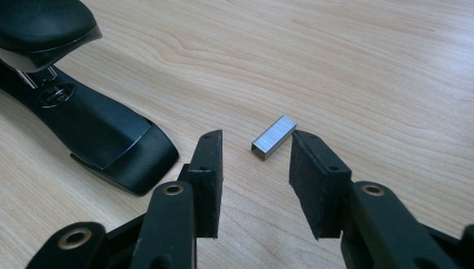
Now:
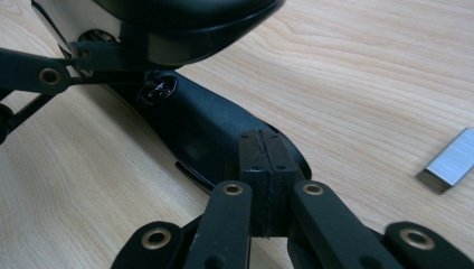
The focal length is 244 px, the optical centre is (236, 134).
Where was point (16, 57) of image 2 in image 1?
moved
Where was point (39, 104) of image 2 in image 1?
moved
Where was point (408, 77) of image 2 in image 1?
[260, 83]
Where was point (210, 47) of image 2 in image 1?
[45, 62]
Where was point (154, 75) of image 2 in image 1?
[53, 83]
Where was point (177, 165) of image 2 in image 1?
[71, 156]
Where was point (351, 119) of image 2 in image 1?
[216, 114]
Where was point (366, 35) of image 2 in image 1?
[238, 51]
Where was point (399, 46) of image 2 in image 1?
[259, 60]
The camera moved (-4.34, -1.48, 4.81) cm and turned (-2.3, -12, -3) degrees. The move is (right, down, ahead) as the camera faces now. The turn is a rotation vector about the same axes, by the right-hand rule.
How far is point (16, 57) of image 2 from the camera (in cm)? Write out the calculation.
In image 1: it moved, so can't triangulate
Depth by eye ≈ 6.5 cm
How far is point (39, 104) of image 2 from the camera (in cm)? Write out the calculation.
In image 1: it moved, so can't triangulate
Depth by eye ≈ 7.8 cm
